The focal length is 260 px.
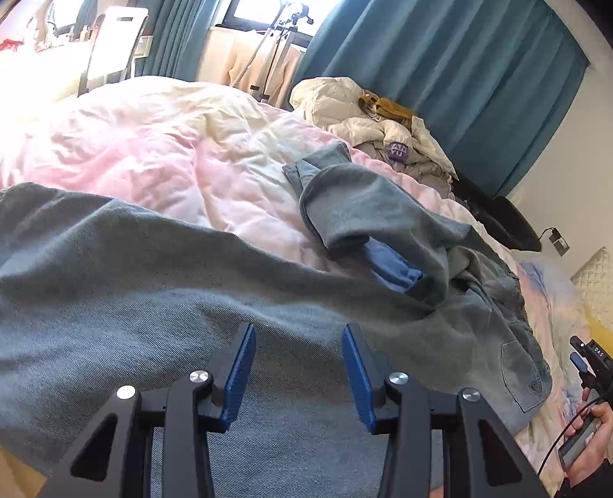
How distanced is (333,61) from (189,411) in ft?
5.094

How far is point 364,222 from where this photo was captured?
22.1cm

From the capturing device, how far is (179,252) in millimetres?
179

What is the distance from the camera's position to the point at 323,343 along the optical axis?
180 millimetres

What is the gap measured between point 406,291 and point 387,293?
71 millimetres

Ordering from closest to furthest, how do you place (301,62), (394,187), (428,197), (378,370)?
(378,370) → (394,187) → (428,197) → (301,62)

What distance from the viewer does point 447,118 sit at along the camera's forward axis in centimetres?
126.5

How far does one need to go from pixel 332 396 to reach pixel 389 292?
0.134 meters

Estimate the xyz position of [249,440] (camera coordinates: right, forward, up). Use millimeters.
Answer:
(-34, 121, -117)

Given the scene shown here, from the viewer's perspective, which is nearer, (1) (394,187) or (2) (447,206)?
(1) (394,187)

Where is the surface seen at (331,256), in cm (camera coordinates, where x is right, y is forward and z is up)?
(3.0, 30.0, -0.8)

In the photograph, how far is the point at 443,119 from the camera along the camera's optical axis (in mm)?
1276

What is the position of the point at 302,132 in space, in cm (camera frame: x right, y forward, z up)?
(-0.6, 49.4, 24.7)

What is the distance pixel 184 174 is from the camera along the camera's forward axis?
0.264m

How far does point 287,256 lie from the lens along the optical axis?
265 millimetres

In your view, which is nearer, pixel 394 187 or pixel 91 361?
pixel 91 361

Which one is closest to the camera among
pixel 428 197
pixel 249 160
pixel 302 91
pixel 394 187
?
pixel 394 187

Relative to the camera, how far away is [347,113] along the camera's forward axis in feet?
3.343

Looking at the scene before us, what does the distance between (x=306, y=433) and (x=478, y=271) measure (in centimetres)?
43.1

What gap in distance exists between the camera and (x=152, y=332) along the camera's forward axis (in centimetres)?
13.2

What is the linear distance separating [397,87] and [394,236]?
1.447 metres

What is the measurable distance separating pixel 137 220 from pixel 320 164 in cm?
28.4

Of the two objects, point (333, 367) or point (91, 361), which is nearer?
point (91, 361)
